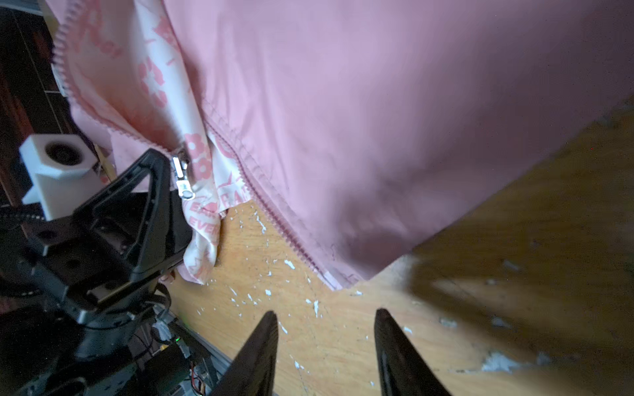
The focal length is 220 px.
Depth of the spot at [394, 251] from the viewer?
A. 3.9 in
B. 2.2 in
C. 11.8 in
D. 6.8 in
A.

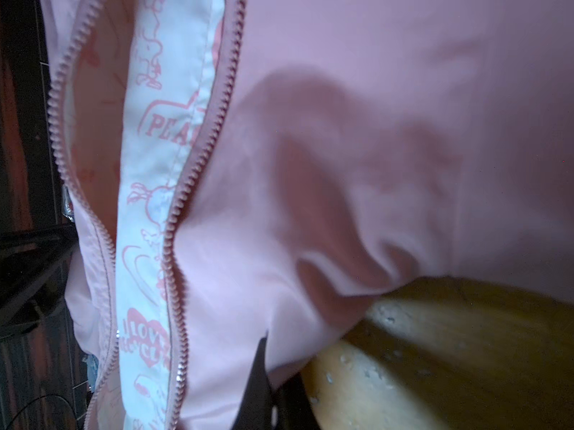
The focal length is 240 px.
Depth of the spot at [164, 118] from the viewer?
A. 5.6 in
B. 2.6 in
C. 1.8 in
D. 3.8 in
D.

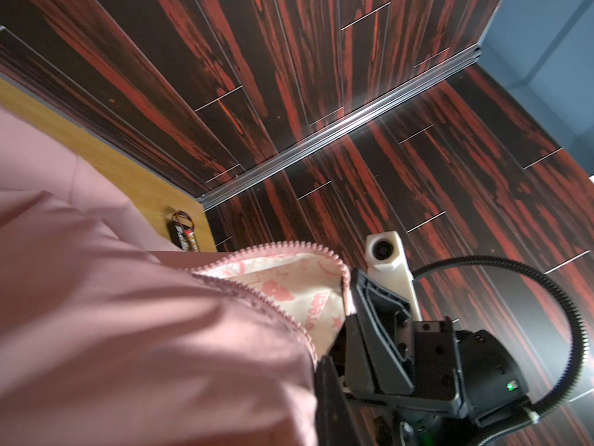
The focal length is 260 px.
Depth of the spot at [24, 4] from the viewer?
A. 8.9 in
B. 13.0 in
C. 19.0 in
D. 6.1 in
B.

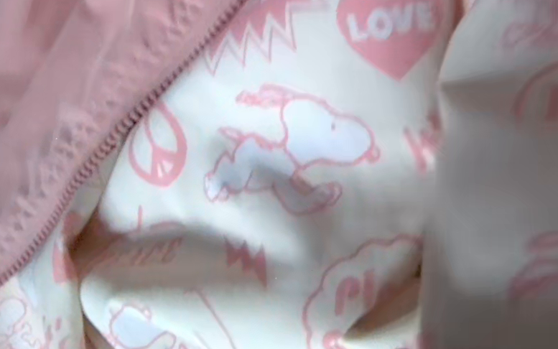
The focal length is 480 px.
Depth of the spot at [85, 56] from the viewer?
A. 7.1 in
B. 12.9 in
A.

